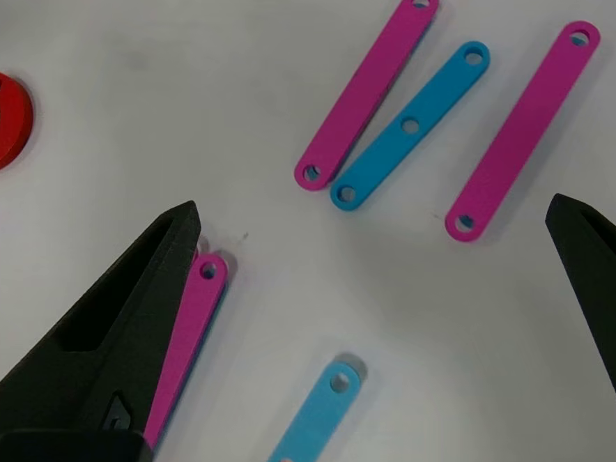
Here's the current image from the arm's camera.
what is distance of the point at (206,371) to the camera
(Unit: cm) 25.1
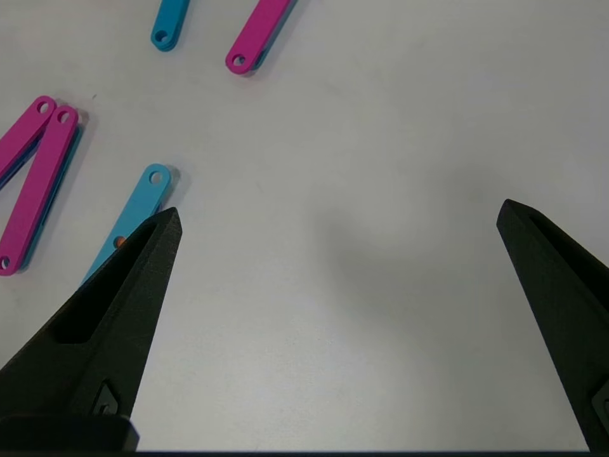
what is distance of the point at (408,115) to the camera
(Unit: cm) 27.8
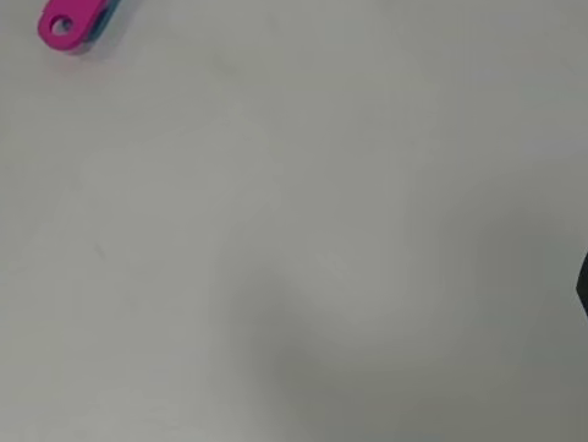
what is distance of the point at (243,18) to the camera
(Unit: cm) 32.1
